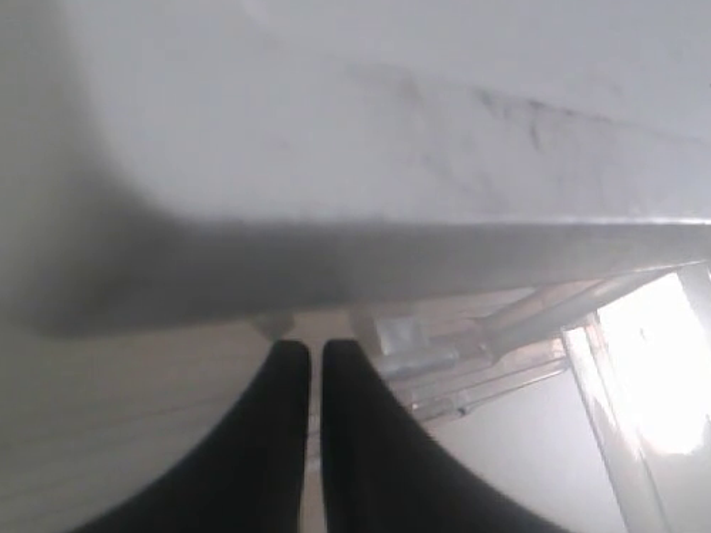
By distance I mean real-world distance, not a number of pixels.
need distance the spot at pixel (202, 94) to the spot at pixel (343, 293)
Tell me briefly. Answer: Roughly 3.3 centimetres.
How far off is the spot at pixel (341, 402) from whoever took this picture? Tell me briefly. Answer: Around 9.5 centimetres.
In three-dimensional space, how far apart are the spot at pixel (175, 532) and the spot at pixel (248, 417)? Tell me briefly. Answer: Roughly 2.8 centimetres.
